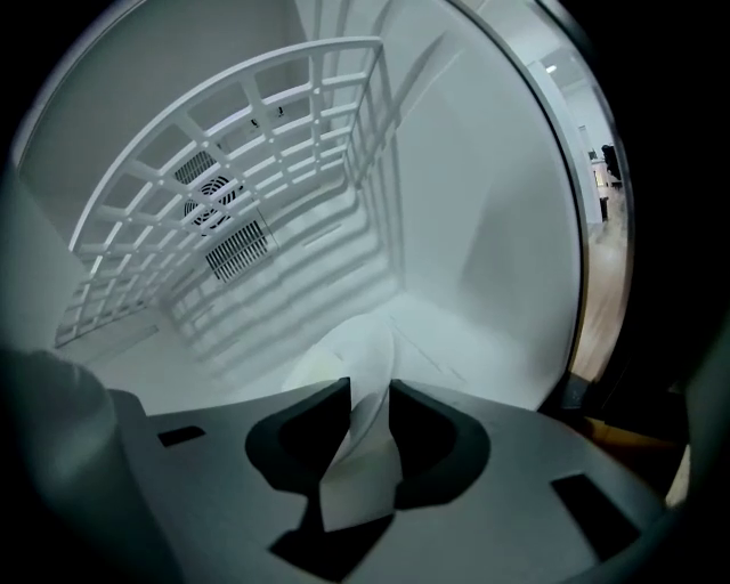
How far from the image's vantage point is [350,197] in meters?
0.211

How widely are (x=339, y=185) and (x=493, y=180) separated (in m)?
0.190

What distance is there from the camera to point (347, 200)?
211mm

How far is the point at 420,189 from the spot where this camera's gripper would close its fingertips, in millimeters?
138

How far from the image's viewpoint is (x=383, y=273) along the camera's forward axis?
235mm

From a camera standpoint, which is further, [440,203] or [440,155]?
[440,203]

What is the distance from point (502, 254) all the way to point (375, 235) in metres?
0.162

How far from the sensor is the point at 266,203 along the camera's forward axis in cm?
17.8

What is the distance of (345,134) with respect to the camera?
0.415 feet

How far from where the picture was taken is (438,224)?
121mm

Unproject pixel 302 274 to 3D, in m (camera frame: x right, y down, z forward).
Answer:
(-0.084, -0.024, 0.219)

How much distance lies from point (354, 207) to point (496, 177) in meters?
0.179

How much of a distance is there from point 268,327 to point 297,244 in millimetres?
123

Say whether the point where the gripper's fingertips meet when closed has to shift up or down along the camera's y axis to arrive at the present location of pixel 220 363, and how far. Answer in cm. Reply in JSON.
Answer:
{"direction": "down", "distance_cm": 5.7}

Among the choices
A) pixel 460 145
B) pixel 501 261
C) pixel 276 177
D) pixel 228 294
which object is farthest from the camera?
pixel 228 294

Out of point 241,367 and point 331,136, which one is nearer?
point 331,136

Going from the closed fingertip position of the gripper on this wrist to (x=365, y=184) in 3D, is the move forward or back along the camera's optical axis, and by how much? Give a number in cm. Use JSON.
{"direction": "forward", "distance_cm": 6.9}

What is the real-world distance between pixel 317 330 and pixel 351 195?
190 mm

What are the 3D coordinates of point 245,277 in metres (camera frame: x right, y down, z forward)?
(-0.163, -0.019, 0.204)

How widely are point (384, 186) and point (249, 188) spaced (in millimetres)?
136

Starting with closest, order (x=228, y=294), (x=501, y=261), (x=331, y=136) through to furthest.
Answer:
(x=501, y=261), (x=331, y=136), (x=228, y=294)

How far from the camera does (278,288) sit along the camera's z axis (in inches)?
8.50

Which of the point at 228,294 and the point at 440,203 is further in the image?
the point at 228,294

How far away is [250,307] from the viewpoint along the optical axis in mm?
212

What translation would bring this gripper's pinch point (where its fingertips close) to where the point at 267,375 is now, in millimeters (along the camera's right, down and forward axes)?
(-140, 72, 114)

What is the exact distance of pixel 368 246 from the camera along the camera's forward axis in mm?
226

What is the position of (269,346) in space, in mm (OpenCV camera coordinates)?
(-141, 79, 225)
